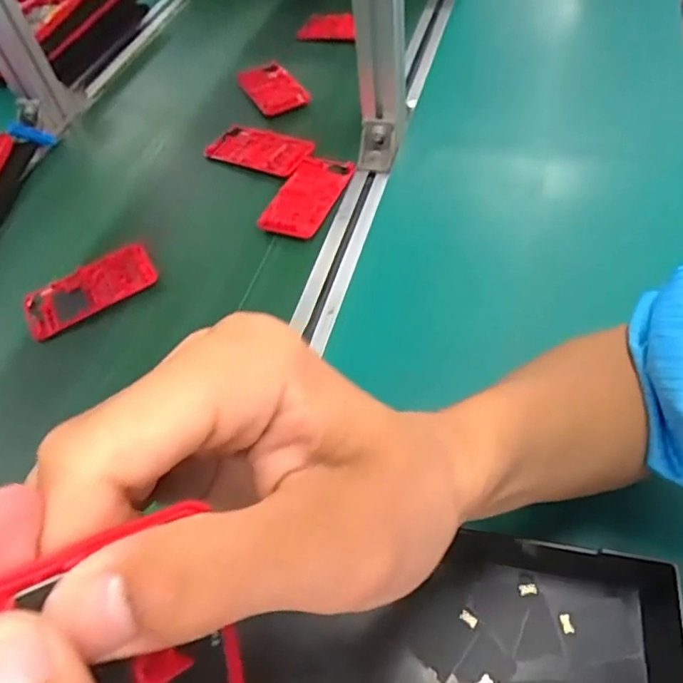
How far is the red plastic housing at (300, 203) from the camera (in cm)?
58.1
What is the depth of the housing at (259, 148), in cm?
64.0
